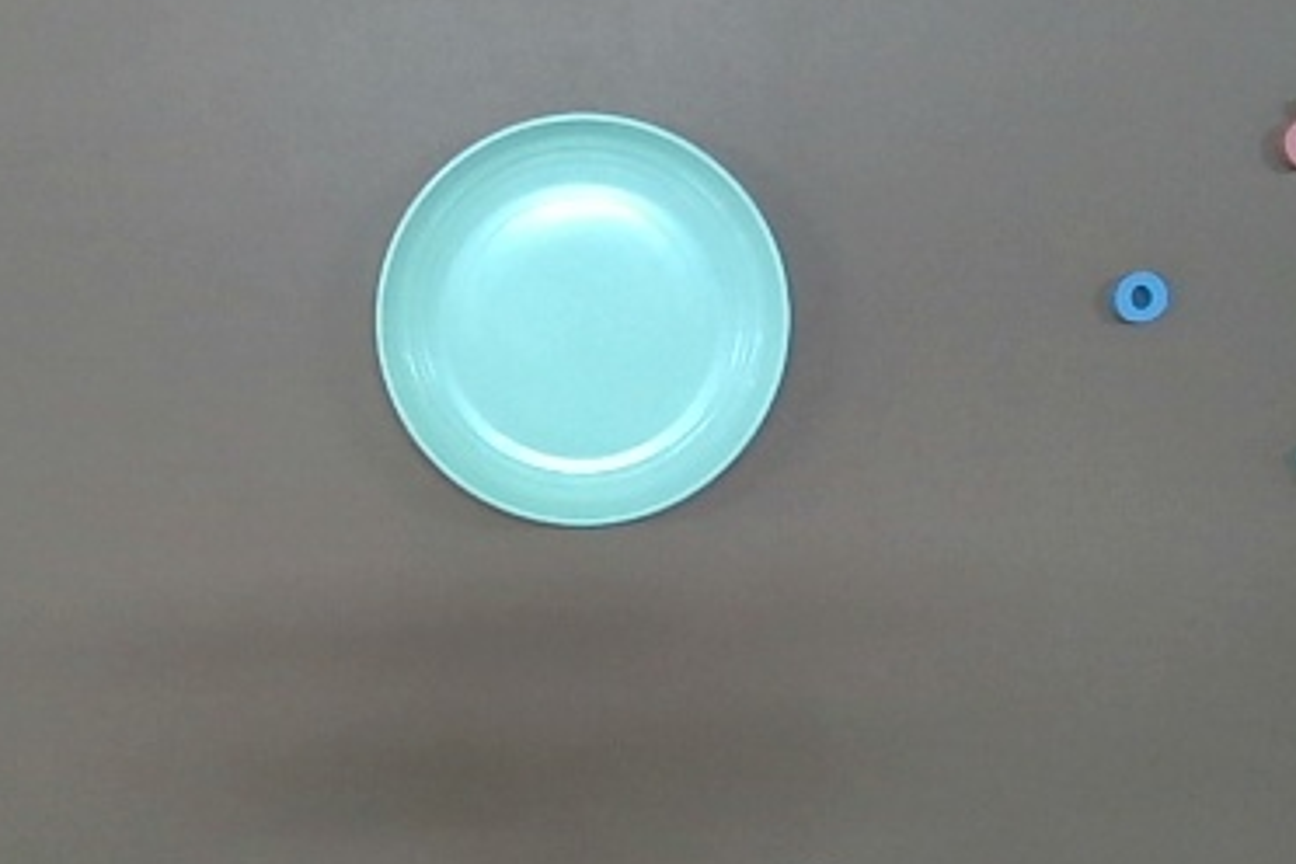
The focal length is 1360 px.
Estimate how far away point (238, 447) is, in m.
0.687
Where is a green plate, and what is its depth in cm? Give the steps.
Pixel: (583, 287)
Edges: (378, 320), (789, 320)
Size in the image = 789 - 378 = 411 px
Actual size: about 19.6 cm
Depth = focal length * actual size / size in the image = 1360 * 19.6 / 411 = 64.9 cm
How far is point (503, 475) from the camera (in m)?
0.664
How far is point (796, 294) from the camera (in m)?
0.665
